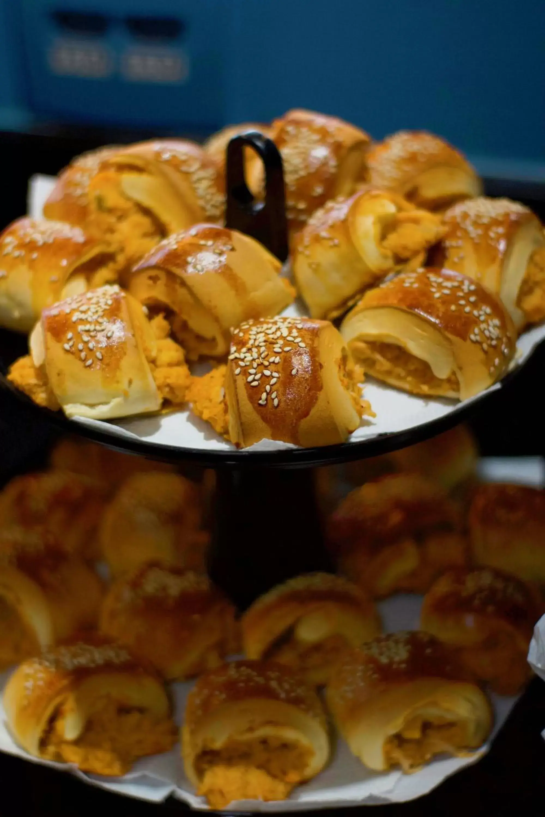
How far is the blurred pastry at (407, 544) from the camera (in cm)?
83.4
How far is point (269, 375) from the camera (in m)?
0.718
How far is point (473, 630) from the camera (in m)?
0.777
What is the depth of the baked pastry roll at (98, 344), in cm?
73.5
